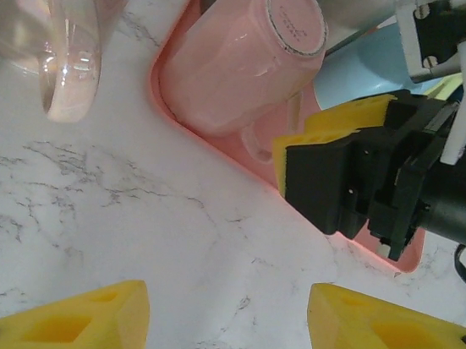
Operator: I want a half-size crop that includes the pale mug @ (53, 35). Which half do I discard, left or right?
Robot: right
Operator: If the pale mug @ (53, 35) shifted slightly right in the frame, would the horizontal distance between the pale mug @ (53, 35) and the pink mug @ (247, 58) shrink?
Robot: yes
